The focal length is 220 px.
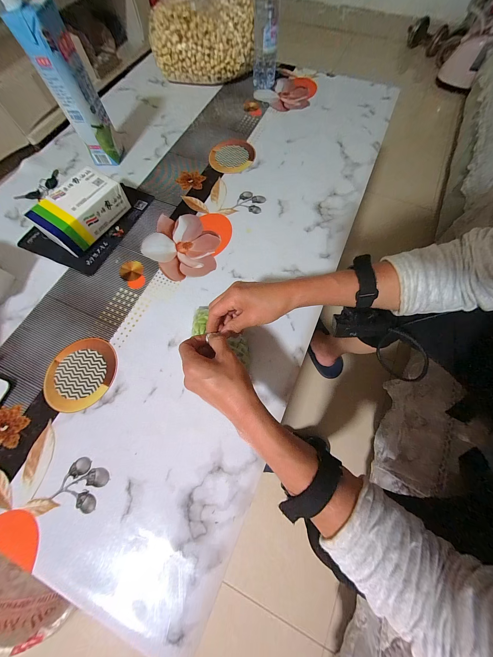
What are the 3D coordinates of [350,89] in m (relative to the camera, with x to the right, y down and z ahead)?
(0.312, -0.718, 0.675)

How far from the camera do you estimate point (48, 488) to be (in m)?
0.322

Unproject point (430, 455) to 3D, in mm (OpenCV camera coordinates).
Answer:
(363, 251, 443)

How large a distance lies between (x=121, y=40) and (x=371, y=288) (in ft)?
9.160

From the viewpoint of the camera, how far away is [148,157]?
1.895 feet

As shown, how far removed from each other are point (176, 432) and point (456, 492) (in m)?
0.465

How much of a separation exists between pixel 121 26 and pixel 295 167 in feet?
7.477

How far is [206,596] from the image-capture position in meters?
0.281

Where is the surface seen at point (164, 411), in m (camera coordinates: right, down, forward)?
(-0.130, 0.132, 0.357)

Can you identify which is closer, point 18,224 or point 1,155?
point 18,224

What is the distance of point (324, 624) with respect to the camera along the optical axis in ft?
1.967

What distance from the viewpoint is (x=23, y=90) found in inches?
45.11

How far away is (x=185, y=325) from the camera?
406mm

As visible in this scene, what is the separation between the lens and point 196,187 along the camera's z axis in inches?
21.06

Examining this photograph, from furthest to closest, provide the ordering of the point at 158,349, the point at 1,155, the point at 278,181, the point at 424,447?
the point at 1,155
the point at 278,181
the point at 424,447
the point at 158,349

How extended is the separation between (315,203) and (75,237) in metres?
0.499

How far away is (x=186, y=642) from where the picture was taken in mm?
267

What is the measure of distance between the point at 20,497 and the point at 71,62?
0.739 m

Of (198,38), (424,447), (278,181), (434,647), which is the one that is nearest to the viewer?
(434,647)

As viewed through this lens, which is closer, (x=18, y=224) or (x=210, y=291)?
(x=210, y=291)

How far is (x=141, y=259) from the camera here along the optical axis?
1.516ft

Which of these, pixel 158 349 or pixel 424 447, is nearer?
pixel 158 349

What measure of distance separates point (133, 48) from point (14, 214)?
233.6 cm
